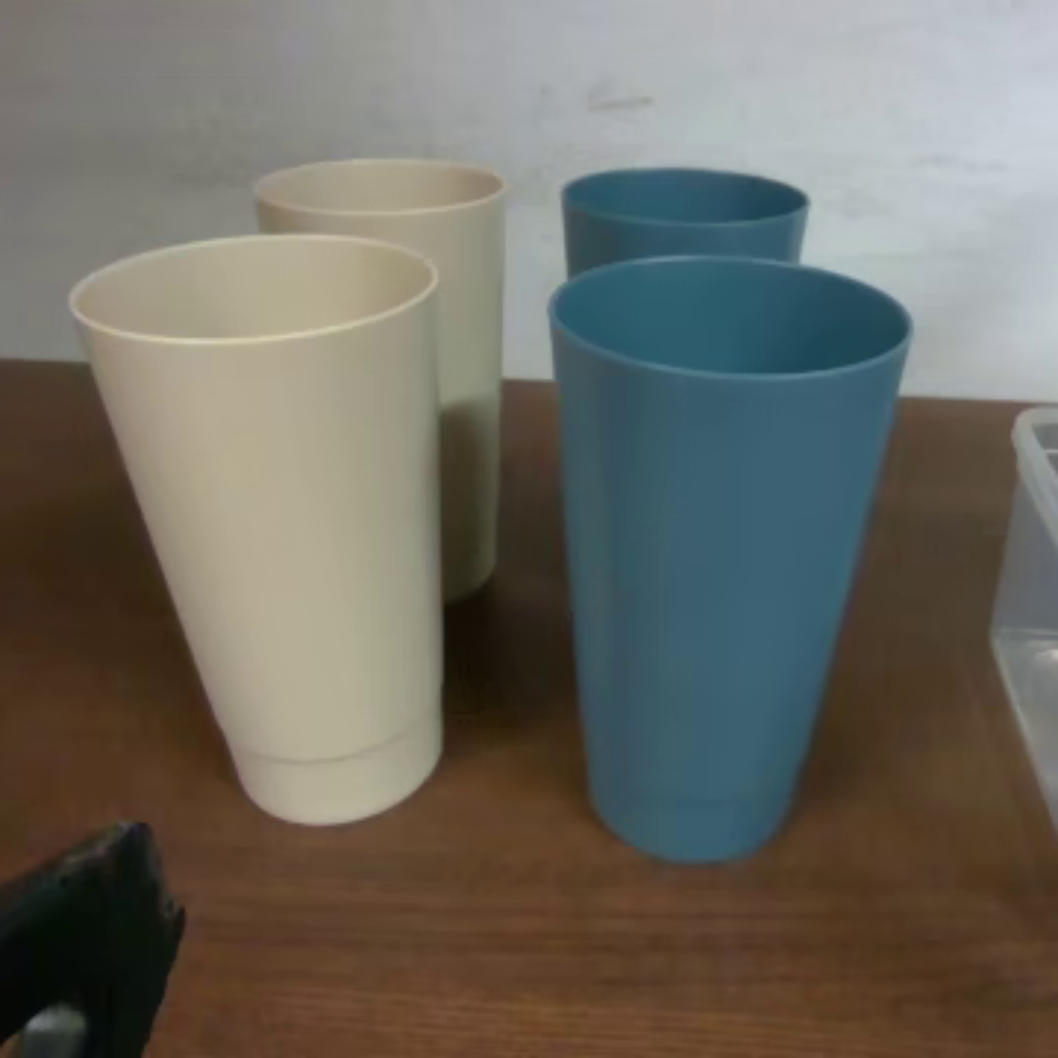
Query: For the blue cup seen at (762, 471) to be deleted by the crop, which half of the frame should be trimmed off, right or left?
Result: right
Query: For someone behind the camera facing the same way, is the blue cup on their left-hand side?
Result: no
